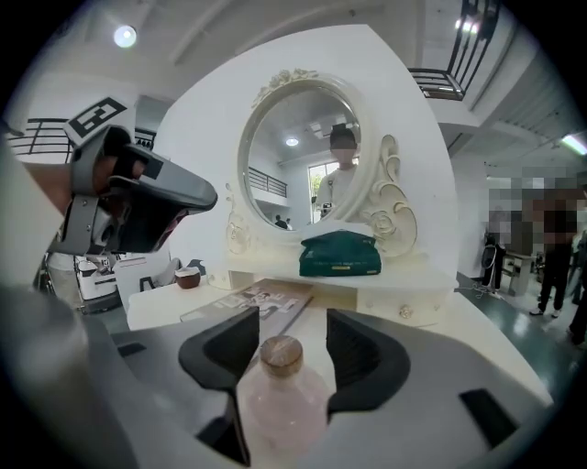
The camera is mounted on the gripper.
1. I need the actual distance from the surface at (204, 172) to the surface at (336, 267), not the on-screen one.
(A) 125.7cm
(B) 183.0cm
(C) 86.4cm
(C)
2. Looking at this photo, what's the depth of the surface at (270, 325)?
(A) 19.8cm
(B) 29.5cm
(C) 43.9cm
(A)
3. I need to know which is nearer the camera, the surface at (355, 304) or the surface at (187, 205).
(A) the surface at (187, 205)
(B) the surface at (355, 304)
(A)
